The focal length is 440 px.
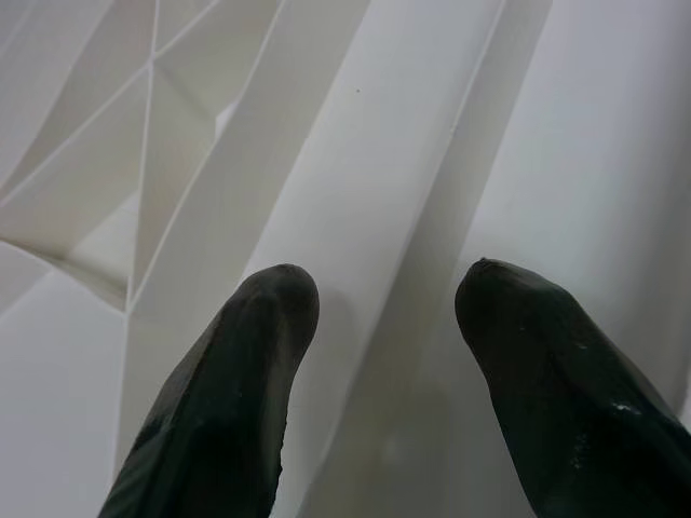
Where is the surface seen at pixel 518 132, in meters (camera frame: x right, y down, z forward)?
(0.052, -0.038, 0.134)

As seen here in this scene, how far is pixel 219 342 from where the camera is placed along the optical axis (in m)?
0.067

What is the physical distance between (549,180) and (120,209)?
0.153 meters

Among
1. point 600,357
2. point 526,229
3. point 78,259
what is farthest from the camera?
point 78,259

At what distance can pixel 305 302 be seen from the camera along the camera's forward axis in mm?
91

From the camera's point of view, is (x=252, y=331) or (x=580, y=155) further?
(x=580, y=155)

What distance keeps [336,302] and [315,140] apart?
6.5 cm

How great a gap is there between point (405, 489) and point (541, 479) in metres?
0.039

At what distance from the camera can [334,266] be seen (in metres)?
0.132

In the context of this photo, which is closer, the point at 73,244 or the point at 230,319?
the point at 230,319

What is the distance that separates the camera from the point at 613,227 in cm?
11.5

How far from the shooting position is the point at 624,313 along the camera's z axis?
0.106 metres

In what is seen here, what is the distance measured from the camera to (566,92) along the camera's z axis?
0.133 m

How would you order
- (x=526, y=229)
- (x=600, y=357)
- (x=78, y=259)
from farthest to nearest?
1. (x=78, y=259)
2. (x=526, y=229)
3. (x=600, y=357)

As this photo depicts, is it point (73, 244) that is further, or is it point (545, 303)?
point (73, 244)

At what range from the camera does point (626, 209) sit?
0.115m

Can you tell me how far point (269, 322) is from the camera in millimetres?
73

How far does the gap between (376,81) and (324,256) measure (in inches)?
2.64

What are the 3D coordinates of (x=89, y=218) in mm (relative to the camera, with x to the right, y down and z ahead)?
(-100, -15, 170)

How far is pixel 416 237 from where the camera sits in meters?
0.120

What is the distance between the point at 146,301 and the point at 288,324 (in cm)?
6.2

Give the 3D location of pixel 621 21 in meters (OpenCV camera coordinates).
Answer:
(0.083, -0.072, 0.134)

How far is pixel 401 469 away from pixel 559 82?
120 mm
